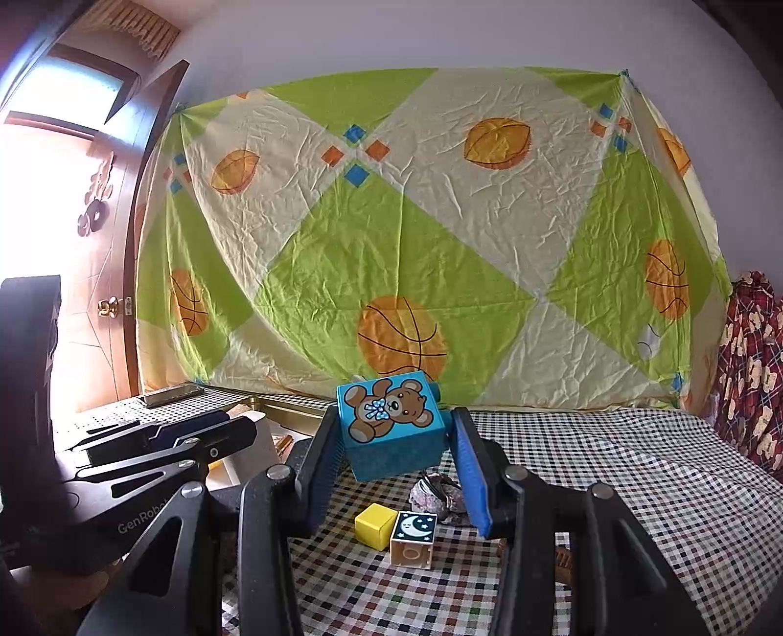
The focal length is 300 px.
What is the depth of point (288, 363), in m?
0.59
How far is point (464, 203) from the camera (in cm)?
47.6
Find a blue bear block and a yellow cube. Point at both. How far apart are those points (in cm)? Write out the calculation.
Blue bear block: at (392, 424), depth ≈ 10.6 cm
Yellow cube: at (376, 522), depth ≈ 20.5 cm
Difference across the image ≈ 11.5 cm
Depth difference = 20.5 − 10.6 = 9.9 cm
Straight-line distance = √(difference across the image² + depth difference²) = √(11.5² + 9.9²) = 15.2 cm
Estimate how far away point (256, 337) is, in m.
0.59
